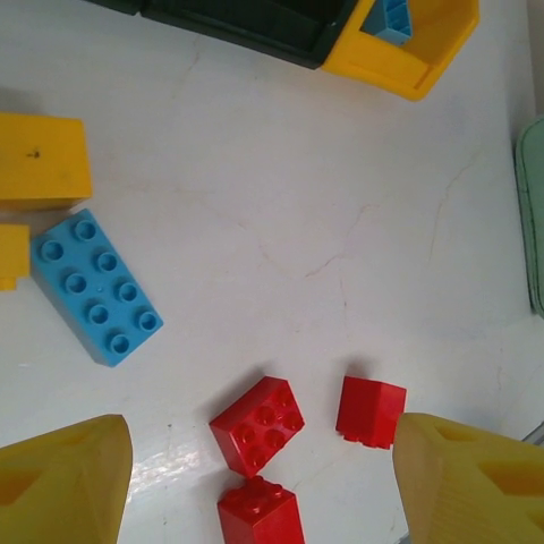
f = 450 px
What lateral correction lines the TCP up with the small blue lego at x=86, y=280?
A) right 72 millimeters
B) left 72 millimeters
B

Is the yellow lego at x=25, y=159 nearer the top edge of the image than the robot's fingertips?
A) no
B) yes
B

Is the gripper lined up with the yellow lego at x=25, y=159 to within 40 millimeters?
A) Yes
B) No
B

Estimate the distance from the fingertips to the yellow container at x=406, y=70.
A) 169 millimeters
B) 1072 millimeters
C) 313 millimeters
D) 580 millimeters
C

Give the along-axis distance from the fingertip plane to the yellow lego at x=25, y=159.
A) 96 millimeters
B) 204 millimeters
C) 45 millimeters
A

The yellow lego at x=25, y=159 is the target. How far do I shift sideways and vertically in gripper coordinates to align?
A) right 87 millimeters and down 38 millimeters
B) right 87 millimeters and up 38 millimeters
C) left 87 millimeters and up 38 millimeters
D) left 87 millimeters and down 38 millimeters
C

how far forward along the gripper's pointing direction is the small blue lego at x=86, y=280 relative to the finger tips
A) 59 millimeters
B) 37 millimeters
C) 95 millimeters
C

